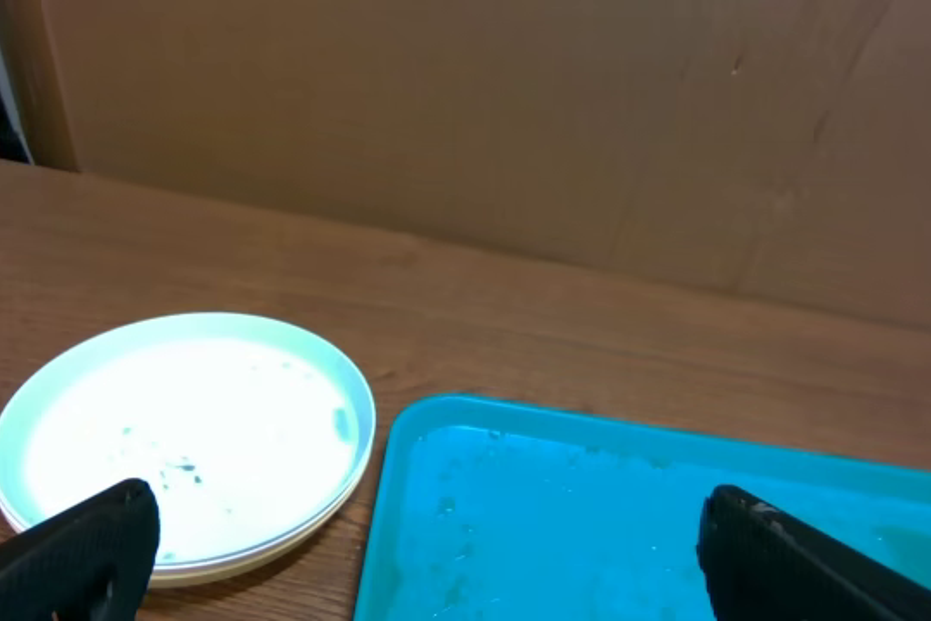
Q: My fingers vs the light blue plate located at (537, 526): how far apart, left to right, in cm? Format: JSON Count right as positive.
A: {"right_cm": 5.7}
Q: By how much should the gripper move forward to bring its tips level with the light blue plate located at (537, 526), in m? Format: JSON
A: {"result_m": 0.145}
